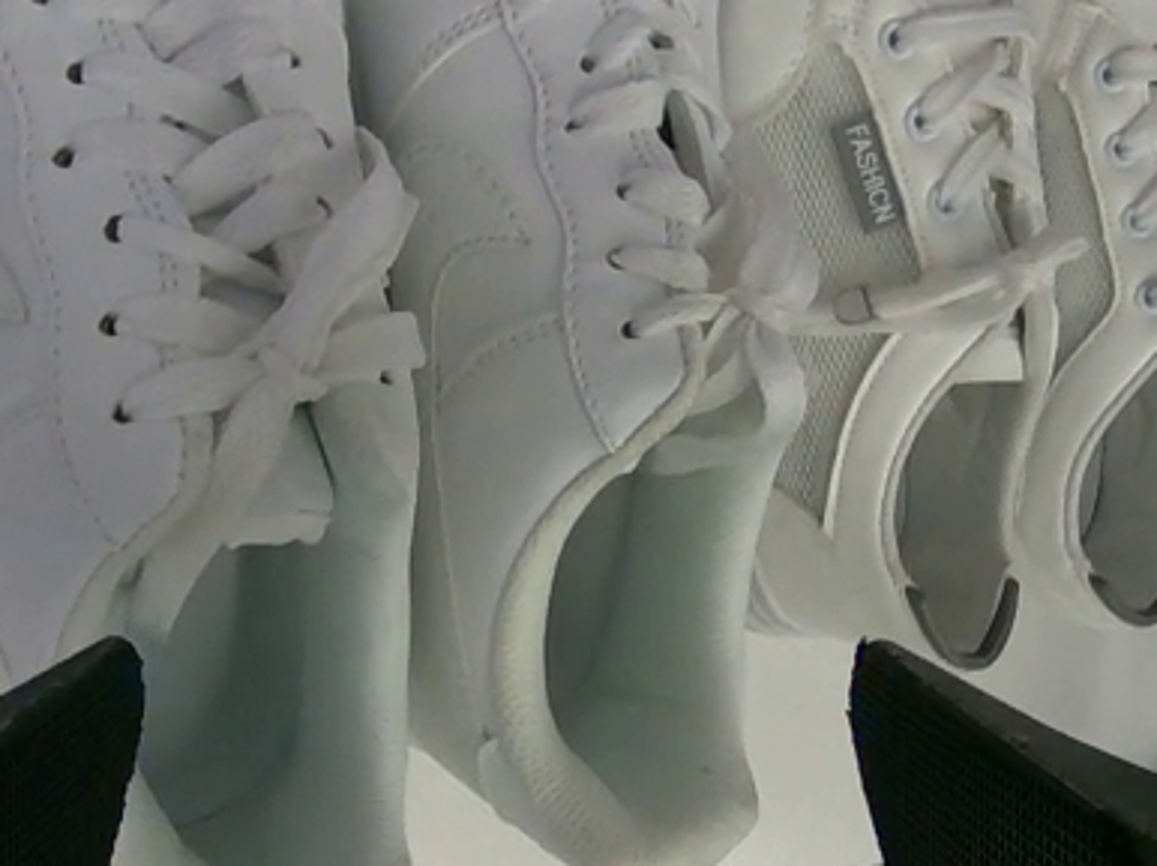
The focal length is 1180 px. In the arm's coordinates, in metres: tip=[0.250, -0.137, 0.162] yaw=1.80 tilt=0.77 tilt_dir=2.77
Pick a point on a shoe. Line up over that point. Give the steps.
Shoe: at (52, 19)
Spot straight below the gripper: (323, 545)
Offset right in the picture ≈ -0.034 m
Offset up in the picture ≈ 0.084 m
Picture right, in the arm's axes = (cos(yaw), sin(yaw)) = (cos(1.80), sin(1.80)) = (-0.227, 0.974)
Picture up, in the arm's axes = (-sin(yaw), cos(yaw)) = (-0.974, -0.227)
Move = offset right * picture right + offset up * picture up = -0.034 * (-0.227, 0.974) + 0.084 * (-0.974, -0.227) = (-0.074, -0.052) m
Target = tip + move = (0.250, -0.137) + (-0.074, -0.052) = (0.176, -0.189) m
Length of the move = sqrt((-0.074)^2 + (-0.052)^2) = 0.090 m
Lined up before moving (within 0.02 m)? 0.090 >= 0.02, so no
